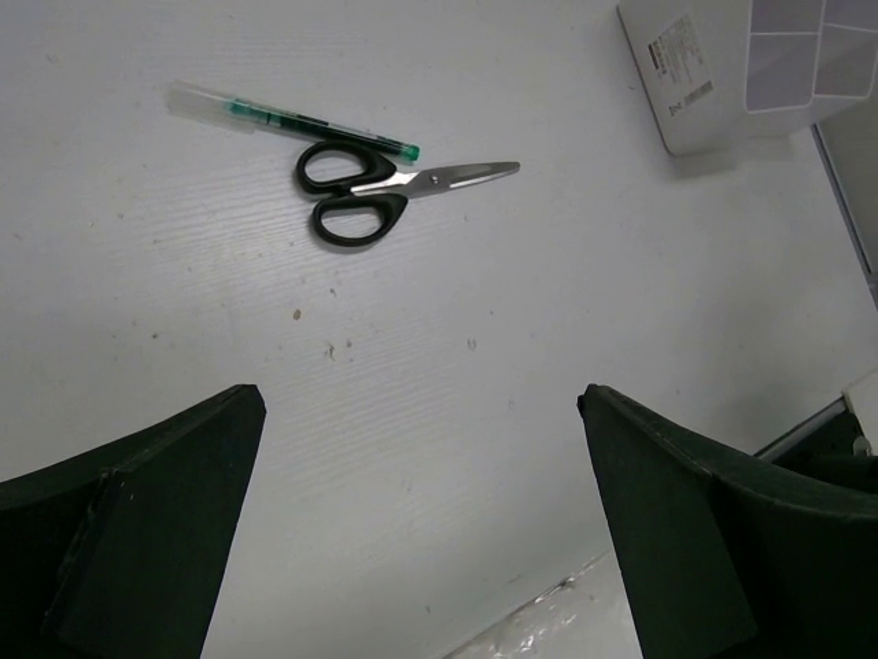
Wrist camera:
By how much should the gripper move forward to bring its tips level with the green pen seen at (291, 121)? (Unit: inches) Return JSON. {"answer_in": 8.2}
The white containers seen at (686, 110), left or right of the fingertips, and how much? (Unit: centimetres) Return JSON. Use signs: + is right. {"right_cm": 20.1}
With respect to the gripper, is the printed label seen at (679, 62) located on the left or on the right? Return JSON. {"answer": "right"}
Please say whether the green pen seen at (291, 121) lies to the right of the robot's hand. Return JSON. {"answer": false}
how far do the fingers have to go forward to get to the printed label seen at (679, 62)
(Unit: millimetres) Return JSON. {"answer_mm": 348}
